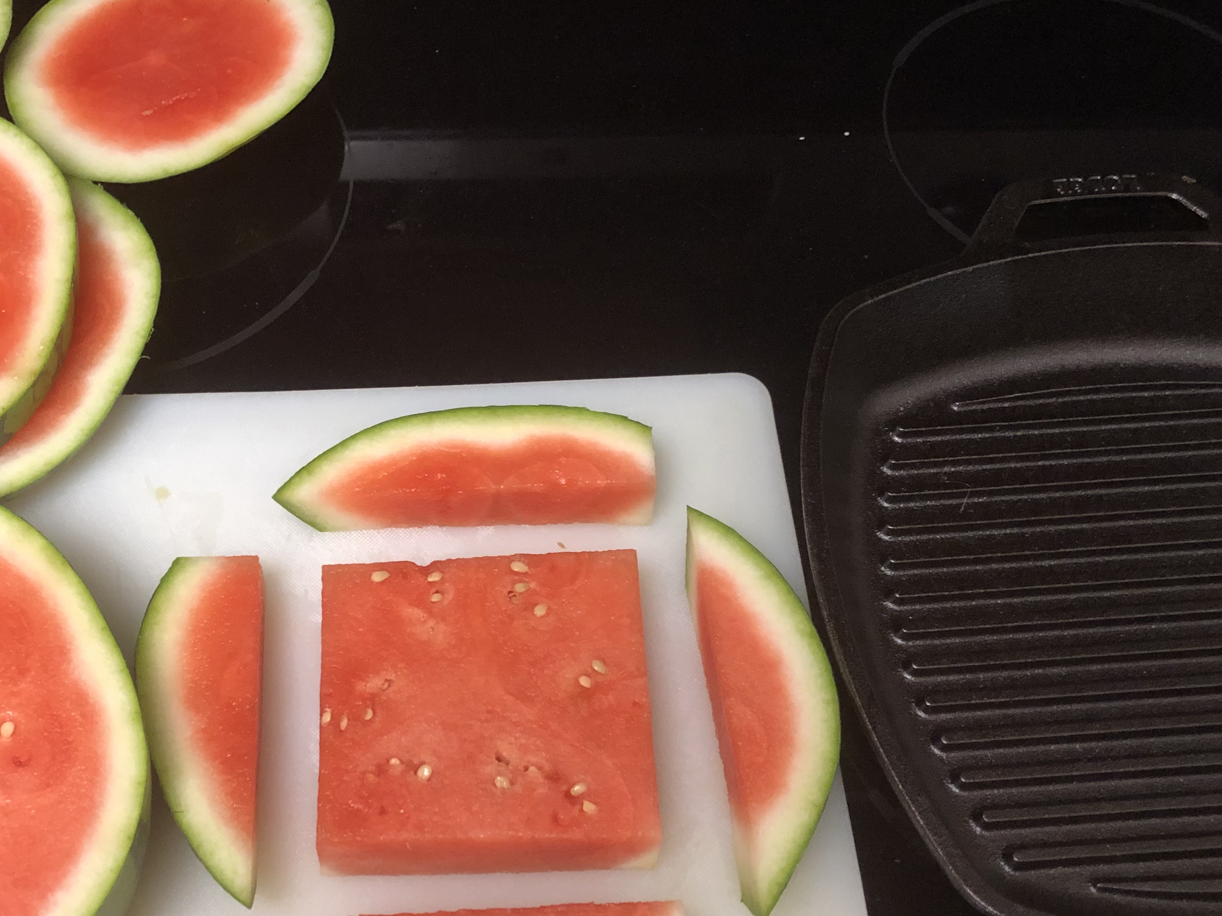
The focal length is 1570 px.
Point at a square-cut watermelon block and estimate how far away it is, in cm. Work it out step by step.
Position in the image: (487, 718)
Edges: (322, 721), (647, 710)
Size in the image = √((647 - 322)² + (721 - 710)²) = 325 px
Real size ≈ 11.4 cm
Depth = focal length × real size / size in the image = 1570 × 11.4 / 325 = 55.1 cm
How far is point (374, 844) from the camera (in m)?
0.534
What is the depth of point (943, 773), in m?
0.564
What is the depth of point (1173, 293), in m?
0.636
